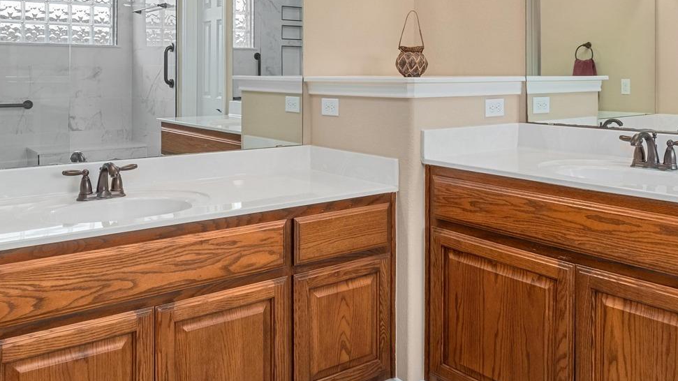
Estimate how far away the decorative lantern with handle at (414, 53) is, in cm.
276.0
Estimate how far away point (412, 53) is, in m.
2.69
